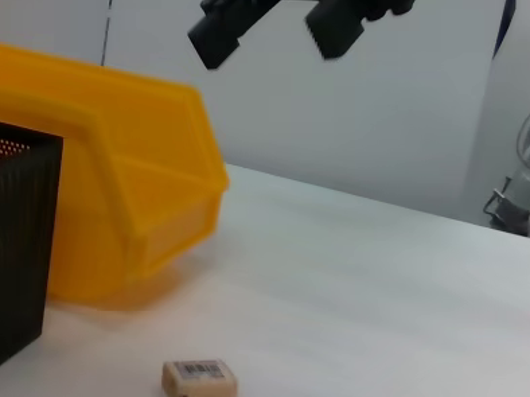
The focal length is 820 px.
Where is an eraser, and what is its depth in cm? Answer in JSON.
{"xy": [190, 382], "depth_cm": 39.7}
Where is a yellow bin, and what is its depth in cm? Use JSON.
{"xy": [143, 176], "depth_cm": 58.0}
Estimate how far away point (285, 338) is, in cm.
48.8
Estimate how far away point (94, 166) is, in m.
0.452
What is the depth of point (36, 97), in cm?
45.8
